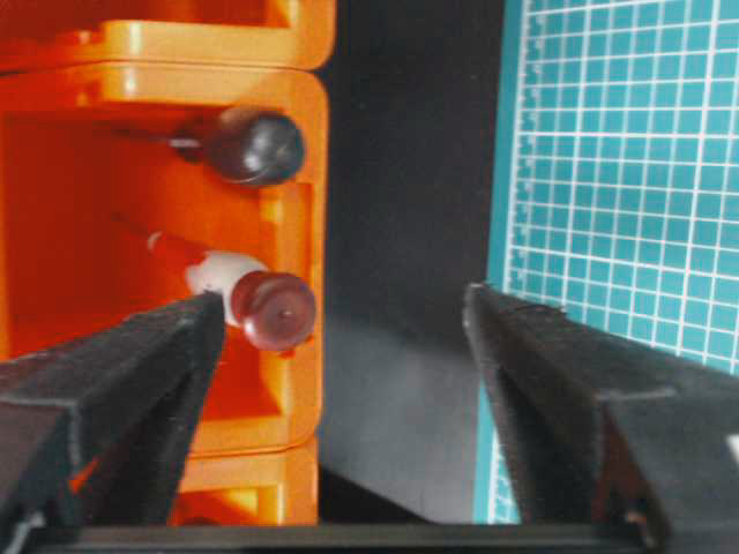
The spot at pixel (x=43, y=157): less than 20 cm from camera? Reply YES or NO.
NO
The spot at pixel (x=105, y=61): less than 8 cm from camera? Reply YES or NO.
NO
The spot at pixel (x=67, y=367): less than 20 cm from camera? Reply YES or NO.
YES
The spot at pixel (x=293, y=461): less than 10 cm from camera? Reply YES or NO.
NO
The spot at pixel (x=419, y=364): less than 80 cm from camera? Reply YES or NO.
YES
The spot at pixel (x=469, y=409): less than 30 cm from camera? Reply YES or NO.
NO
